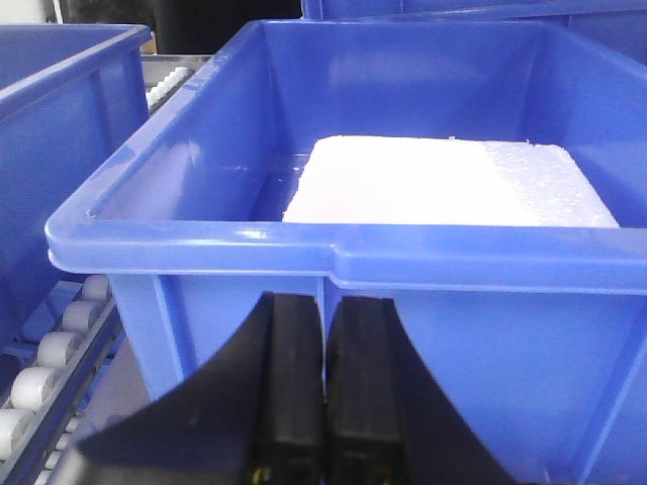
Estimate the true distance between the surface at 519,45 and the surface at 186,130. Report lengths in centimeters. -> ~42.7 cm.
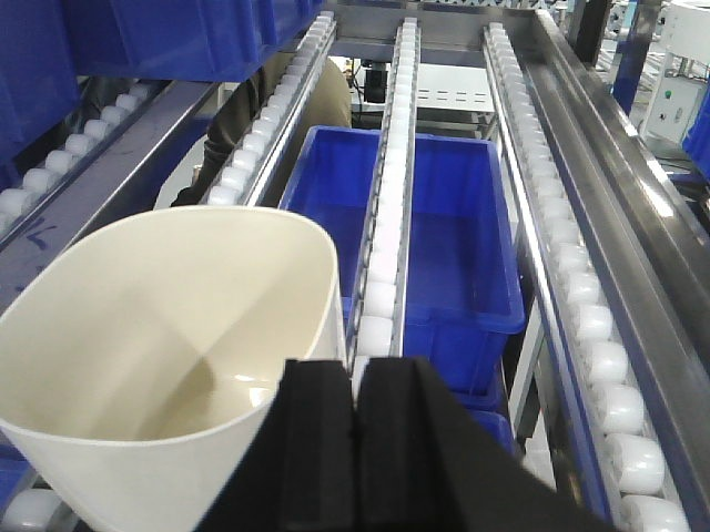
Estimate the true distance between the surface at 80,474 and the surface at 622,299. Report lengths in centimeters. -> ~41.6 cm.
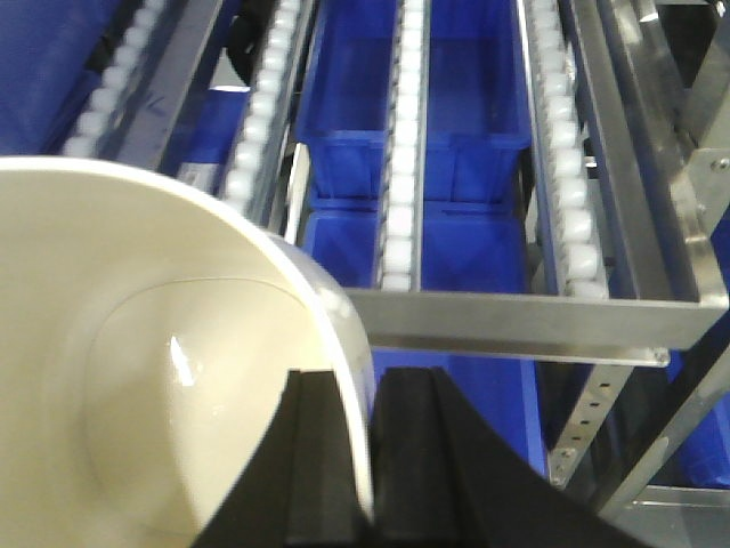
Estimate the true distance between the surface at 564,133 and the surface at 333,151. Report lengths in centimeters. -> ~41.5 cm.
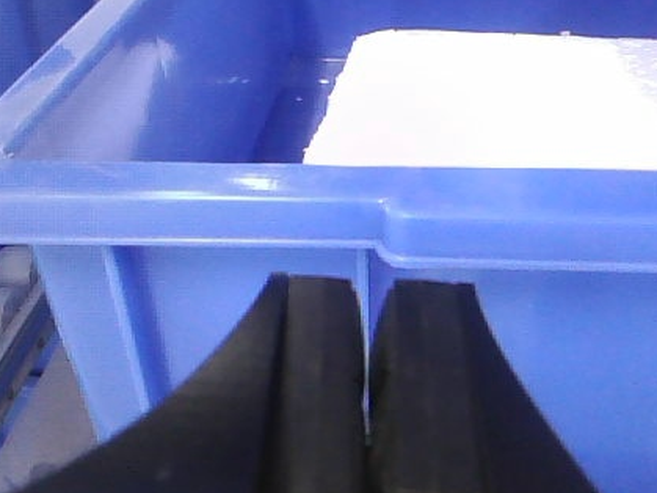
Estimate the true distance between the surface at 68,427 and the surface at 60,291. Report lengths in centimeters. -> ~10.7 cm.
